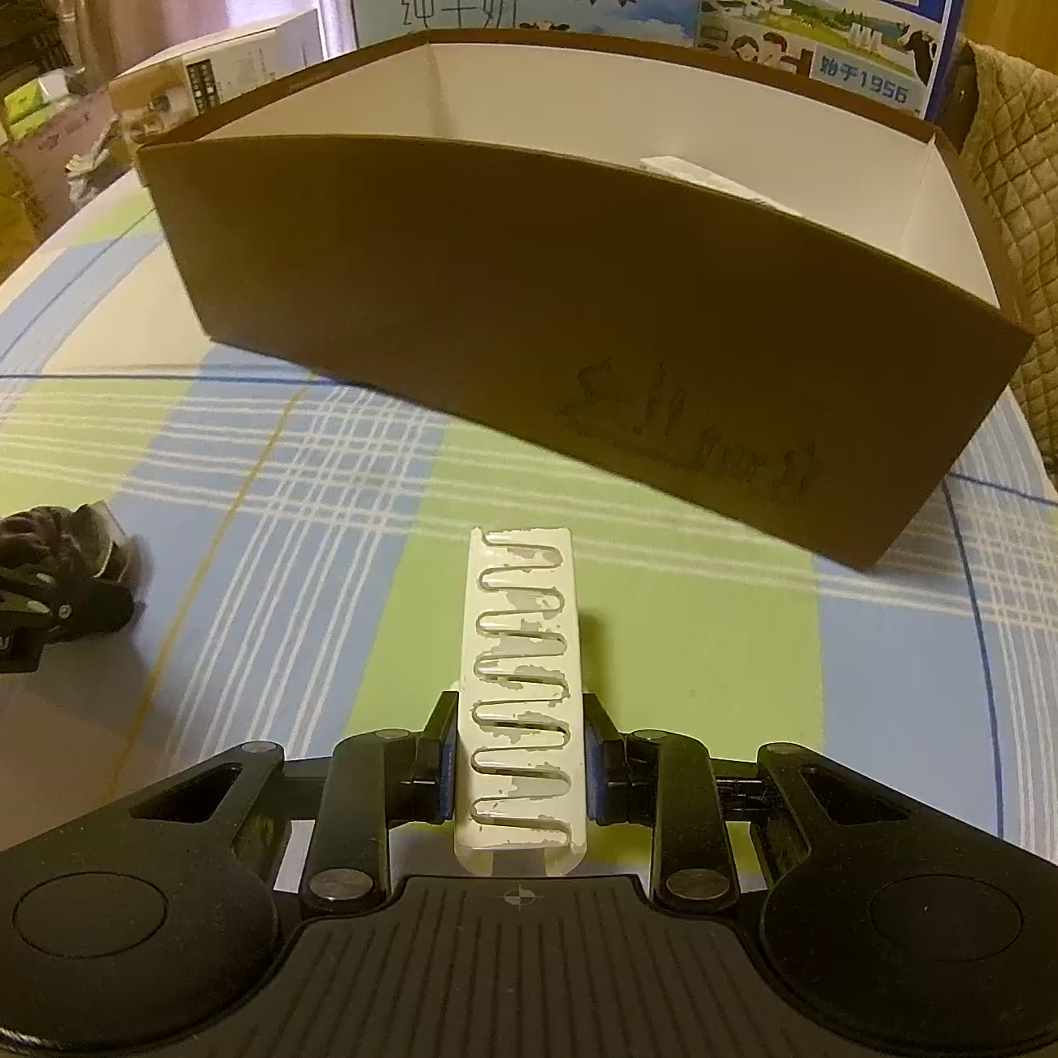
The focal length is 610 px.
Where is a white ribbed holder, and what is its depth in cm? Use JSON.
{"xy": [522, 795], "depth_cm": 10.9}
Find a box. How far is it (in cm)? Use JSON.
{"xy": [436, 218], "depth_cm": 16.7}
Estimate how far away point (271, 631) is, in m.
0.197
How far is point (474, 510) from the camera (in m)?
0.222
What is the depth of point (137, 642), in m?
0.193
